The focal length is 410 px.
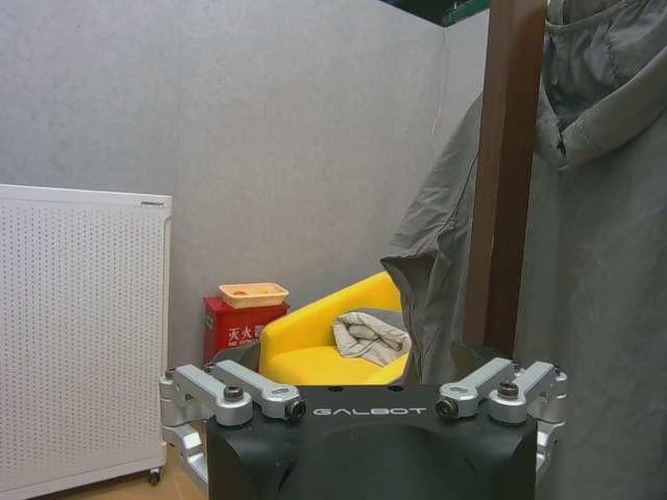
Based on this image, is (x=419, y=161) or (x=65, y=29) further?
(x=419, y=161)

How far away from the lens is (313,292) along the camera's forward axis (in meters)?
2.182

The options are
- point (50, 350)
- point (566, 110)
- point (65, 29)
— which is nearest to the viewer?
point (566, 110)

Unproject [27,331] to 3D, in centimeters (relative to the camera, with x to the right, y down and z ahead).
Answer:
(-92.4, 22.9, 121.7)

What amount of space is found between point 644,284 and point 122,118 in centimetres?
178.3

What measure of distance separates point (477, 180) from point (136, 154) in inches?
63.38

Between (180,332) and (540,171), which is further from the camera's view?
(180,332)

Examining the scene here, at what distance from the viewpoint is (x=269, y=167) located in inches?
77.44

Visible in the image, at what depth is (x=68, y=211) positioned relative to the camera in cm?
122.8

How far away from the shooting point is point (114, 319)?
1.334 meters

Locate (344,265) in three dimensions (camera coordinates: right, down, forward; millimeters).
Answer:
(48, 53, 2265)

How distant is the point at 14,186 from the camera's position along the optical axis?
114.6 cm

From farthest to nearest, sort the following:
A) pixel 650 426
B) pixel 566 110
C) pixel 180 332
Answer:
pixel 180 332 > pixel 566 110 > pixel 650 426

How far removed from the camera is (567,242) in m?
0.383

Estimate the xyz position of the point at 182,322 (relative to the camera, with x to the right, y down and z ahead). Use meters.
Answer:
(-0.685, 0.300, 1.834)

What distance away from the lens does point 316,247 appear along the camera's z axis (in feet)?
7.071

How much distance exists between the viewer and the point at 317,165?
209.6 cm

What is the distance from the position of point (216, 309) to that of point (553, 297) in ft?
4.962

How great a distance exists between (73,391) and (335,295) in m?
1.078

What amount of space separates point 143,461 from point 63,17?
5.343 feet

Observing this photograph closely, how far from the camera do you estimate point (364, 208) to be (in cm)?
228.4

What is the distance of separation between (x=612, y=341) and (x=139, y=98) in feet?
5.889

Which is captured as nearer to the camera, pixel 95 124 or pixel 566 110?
pixel 566 110
